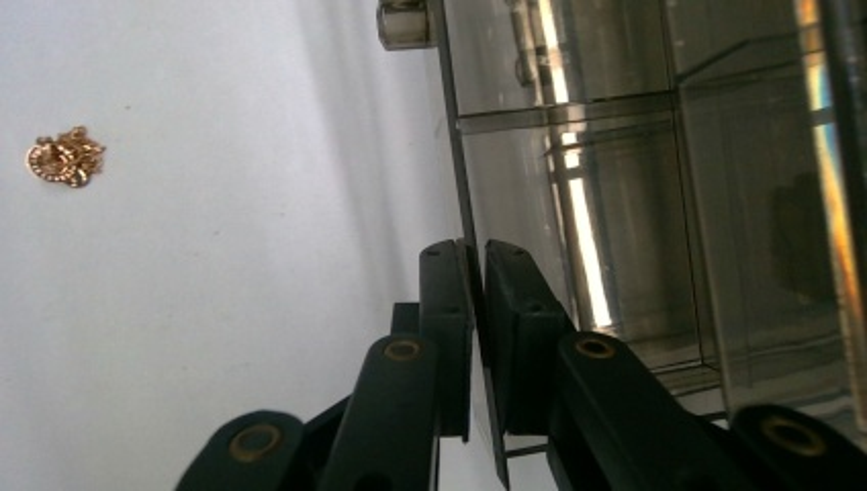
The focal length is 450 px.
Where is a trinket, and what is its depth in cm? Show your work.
Location: (64, 158)
Endpoints: (43, 179), (86, 136)
Size in pixels = √((86 - 43)² + (179 - 136)²) = 61 px
Actual size ≈ 2.0 cm
Distance = focal length × actual size / size in pixels = 450 × 2.0 / 61 = 14.8 cm
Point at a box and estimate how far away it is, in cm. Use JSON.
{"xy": [614, 154], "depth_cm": 15.6}
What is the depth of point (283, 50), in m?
0.150
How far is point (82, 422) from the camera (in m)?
0.150
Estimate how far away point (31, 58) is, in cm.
14.4
